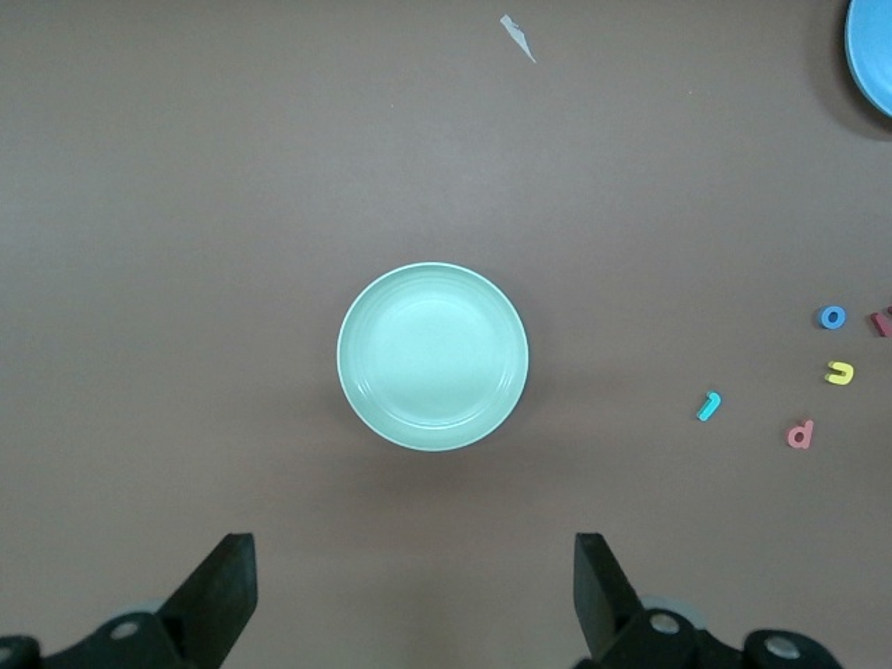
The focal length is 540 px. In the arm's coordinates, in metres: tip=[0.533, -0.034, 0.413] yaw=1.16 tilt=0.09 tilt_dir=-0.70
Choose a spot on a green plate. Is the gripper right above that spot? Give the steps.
Green plate: at (432, 342)
Spot straight below the gripper: (450, 332)
Error right in the picture ≈ -0.018 m
Error up in the picture ≈ -0.010 m
Picture right, in the arm's axes = (cos(yaw), sin(yaw)) = (cos(1.16), sin(1.16)) = (0.399, 0.917)
Picture up, in the arm's axes = (-sin(yaw), cos(yaw)) = (-0.917, 0.399)
Move = error right × picture right + error up × picture up = -0.018 × (0.399, 0.917) + (-0.010) × (-0.917, 0.399) = (0.002, -0.020) m
Target = tip + move = (0.533, -0.034) + (0.002, -0.020) = (0.535, -0.054) m
Length of the move = √(0.002² + (-0.020)²) = 0.02010 m
Lined up (within 0.02 m)? 0.02010 ≥ 0.02, so no
